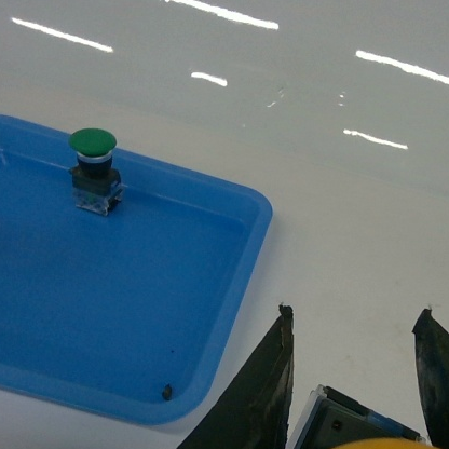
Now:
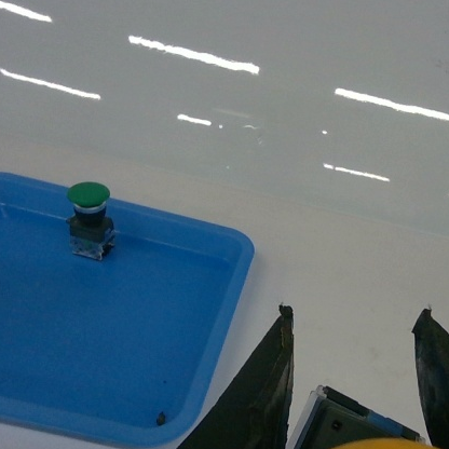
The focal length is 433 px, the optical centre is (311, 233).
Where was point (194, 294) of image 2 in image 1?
[207, 257]
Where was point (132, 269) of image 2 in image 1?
[140, 226]
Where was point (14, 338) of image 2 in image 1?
[10, 296]
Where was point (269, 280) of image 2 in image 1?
[287, 245]
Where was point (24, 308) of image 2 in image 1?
[22, 263]
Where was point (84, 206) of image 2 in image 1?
[88, 155]
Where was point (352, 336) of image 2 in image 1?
[375, 310]
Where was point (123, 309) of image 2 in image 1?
[129, 269]
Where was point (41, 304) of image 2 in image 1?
[41, 261]
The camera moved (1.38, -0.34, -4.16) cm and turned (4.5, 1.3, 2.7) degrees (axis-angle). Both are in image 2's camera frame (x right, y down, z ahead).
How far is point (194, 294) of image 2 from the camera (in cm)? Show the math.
In image 1: (207, 257)
Lens distortion: small
With the camera's turn undone = (207, 257) rotated by (-4.5, -1.3, -2.7) degrees = (198, 297)
Disparity in x = 198 − 194 = 4 px, too small to triangulate
Estimated depth ≈ 44.7 cm
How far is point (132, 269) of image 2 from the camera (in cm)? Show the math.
In image 1: (140, 226)
Lens distortion: small
With the camera's turn undone = (140, 226) rotated by (-4.5, -1.3, -2.7) degrees = (129, 269)
Disparity in x = 129 − 132 = -3 px, too small to triangulate
Estimated depth ≈ 45.4 cm
